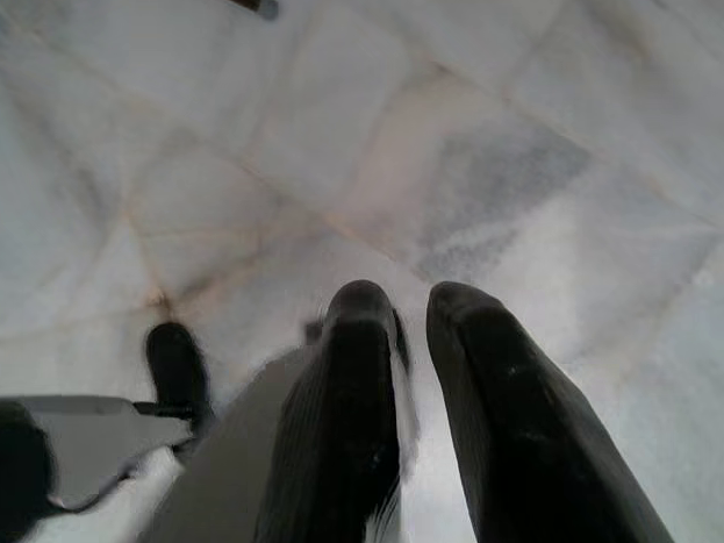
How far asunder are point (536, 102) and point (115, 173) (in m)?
0.586

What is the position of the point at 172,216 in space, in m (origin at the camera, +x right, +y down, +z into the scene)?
(-0.265, -0.076, 0.651)

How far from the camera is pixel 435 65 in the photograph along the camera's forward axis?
2.033 feet

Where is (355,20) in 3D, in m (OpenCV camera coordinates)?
(-0.010, -0.342, 0.631)

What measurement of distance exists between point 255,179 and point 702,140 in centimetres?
57.9

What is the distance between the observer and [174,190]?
652 mm

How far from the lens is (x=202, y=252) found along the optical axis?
2.120ft

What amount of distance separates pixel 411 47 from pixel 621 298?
0.426m

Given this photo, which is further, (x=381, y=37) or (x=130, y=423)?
(x=381, y=37)

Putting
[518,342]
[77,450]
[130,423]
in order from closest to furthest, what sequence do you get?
[518,342] < [77,450] < [130,423]

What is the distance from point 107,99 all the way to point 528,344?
2.487 feet

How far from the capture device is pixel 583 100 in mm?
600

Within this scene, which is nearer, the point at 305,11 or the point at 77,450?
the point at 77,450

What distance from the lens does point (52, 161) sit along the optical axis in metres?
0.670

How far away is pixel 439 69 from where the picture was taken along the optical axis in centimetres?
61.9

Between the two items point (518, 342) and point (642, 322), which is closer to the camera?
point (518, 342)

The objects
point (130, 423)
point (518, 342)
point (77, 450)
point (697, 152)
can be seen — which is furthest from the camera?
point (697, 152)

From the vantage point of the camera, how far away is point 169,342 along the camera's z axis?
62.6 cm

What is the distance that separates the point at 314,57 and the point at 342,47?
41mm

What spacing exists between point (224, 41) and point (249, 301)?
0.367m

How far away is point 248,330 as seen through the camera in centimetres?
63.8

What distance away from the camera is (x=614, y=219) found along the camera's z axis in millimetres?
595

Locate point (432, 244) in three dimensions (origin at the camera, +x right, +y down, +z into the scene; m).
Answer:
(0.093, -0.035, 0.616)
